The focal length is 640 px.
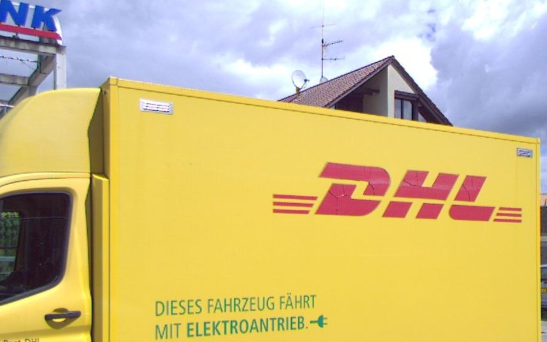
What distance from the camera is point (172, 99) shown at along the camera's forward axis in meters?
4.73

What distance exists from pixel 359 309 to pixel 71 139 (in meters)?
2.69

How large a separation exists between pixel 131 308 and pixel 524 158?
4384mm

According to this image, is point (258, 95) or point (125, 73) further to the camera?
point (258, 95)

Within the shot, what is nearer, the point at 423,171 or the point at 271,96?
the point at 271,96

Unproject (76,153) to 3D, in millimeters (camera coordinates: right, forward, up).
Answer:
(-1352, 4452, 113)

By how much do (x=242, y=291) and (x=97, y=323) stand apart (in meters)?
1.12

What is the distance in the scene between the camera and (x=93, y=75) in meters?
4.50

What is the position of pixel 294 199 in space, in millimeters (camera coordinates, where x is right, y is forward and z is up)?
(173, 5182, -219)

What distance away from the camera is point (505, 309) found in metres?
6.40

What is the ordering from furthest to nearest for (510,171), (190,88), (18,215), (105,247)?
(510,171) > (18,215) > (190,88) > (105,247)

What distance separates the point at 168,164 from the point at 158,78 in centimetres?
59

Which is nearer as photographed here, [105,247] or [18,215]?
[105,247]

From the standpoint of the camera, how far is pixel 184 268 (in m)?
4.63

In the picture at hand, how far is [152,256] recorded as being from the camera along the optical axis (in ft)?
14.8

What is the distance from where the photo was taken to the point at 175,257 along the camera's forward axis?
4596 mm

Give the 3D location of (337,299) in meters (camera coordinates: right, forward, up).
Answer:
(0.53, 5.32, -1.02)

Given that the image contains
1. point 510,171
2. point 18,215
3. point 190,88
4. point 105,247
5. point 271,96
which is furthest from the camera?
point 510,171

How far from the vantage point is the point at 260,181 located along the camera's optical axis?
506 cm

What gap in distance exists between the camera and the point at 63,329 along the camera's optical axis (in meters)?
4.20

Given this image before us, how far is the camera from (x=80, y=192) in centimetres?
444

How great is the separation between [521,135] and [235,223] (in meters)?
3.44

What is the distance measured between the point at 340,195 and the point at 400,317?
121cm
